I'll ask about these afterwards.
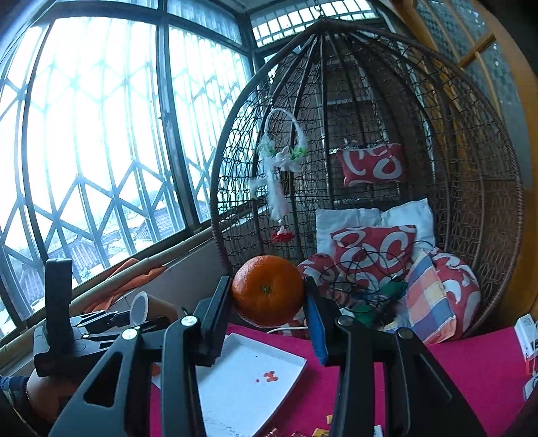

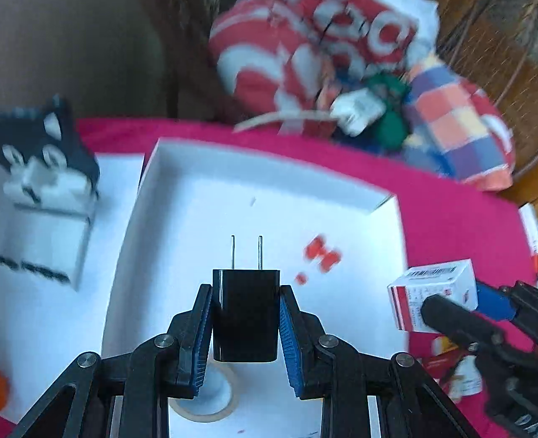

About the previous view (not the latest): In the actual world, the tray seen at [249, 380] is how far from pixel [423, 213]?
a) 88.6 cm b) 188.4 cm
a)

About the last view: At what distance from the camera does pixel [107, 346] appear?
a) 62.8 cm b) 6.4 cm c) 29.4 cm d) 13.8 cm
d)

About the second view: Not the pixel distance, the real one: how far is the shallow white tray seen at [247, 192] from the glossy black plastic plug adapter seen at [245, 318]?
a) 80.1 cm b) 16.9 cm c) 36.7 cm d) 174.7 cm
b)

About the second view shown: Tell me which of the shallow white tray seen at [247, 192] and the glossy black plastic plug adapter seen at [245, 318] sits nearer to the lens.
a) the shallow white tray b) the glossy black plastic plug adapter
b)

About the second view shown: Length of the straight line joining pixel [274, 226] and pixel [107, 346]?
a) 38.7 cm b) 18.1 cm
b)

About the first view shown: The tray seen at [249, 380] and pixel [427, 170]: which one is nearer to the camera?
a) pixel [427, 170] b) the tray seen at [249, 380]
b)

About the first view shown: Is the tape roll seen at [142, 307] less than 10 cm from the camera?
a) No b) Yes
a)

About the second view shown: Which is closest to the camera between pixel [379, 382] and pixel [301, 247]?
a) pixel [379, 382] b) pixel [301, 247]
a)

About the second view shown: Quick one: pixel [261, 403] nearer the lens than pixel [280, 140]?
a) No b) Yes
b)

